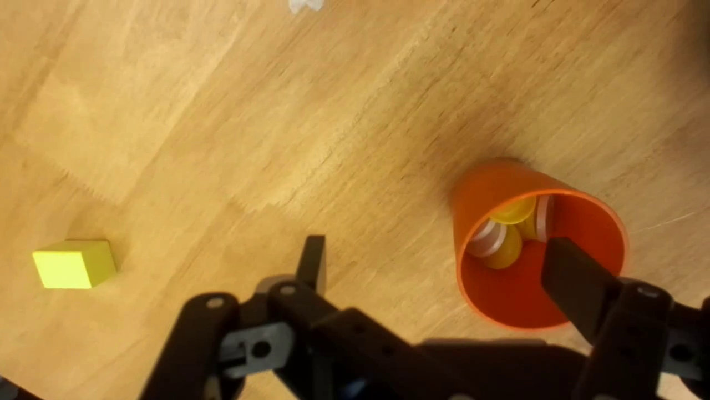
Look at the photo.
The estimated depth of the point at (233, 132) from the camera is 26.1 centimetres.
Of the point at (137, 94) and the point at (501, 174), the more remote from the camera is the point at (137, 94).
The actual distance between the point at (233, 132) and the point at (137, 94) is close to 6.3 centimetres.
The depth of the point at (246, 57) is 24.3 centimetres.
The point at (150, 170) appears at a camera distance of 27.4 centimetres.
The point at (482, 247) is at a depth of 23.3 centimetres.
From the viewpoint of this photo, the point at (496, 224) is 23.0 centimetres away.
